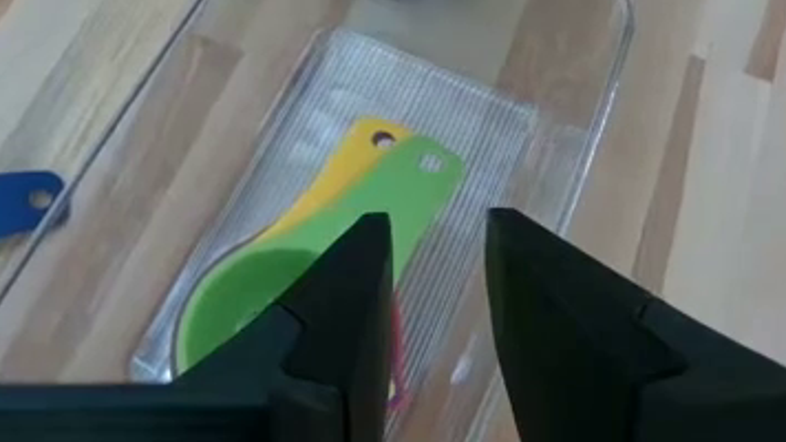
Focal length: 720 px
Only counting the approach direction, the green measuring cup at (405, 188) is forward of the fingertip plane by 16.2 cm.
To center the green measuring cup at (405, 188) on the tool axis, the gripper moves 0.3 cm right and 6.8 cm down.
